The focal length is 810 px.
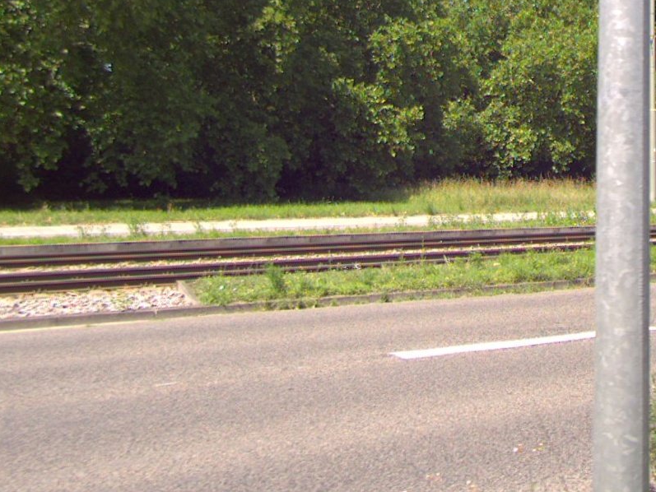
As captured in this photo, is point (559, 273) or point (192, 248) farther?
point (192, 248)

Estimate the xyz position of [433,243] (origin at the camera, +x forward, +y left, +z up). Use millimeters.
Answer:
(15218, -2001, 39)

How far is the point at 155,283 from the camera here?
10826 millimetres

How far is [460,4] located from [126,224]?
133 feet

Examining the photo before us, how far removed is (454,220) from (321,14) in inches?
885

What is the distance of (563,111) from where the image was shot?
181 feet

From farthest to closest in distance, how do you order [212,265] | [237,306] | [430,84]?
[430,84], [212,265], [237,306]

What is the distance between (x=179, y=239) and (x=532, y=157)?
3892cm

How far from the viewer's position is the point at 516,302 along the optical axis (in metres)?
9.61

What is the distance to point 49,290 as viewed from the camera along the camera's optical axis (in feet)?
34.2

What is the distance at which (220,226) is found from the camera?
17.7 metres

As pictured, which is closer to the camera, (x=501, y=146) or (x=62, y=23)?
(x=62, y=23)

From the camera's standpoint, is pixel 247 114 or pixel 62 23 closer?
pixel 62 23

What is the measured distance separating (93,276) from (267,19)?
77.5 ft

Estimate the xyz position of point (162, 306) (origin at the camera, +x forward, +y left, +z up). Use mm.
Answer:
(9798, 1849, -643)

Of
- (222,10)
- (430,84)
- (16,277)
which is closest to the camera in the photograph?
(16,277)

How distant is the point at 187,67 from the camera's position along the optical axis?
28923mm

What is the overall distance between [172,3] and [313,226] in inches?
635

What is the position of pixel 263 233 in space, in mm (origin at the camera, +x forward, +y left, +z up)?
(17847, 1315, 288)

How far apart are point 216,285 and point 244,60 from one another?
79.6 ft

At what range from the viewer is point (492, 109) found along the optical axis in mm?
53040

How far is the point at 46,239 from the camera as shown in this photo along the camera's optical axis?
16108mm

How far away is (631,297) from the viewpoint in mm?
9755
